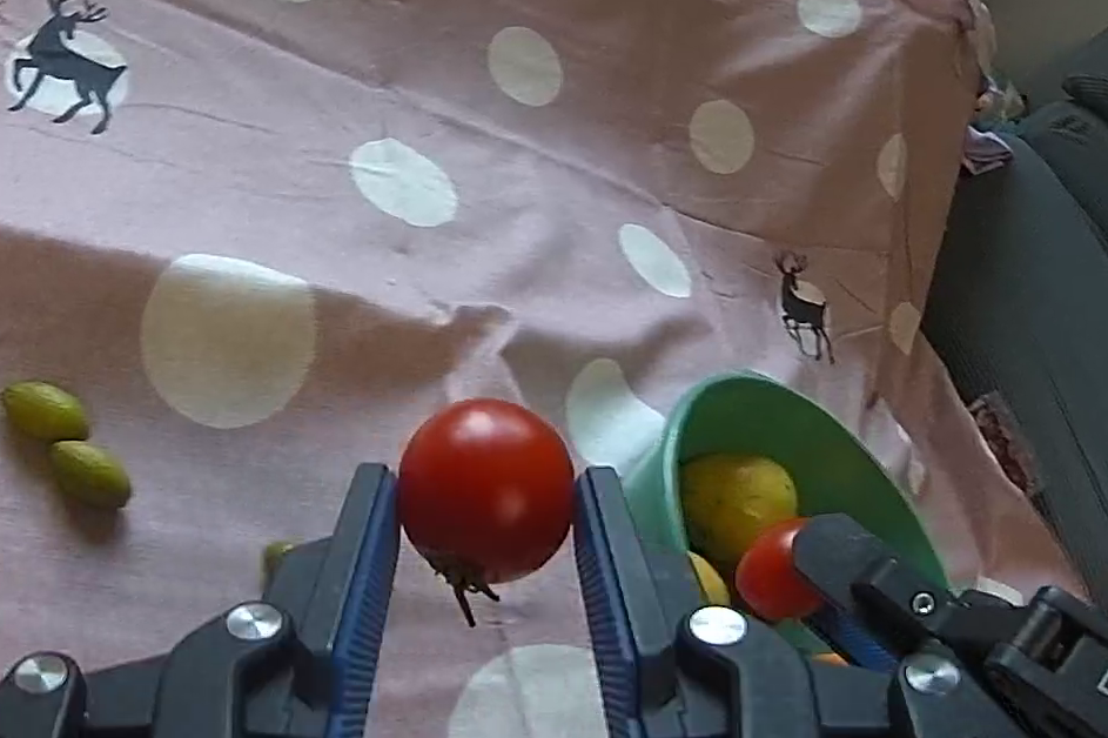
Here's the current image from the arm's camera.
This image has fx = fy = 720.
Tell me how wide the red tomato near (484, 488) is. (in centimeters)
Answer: 3.3
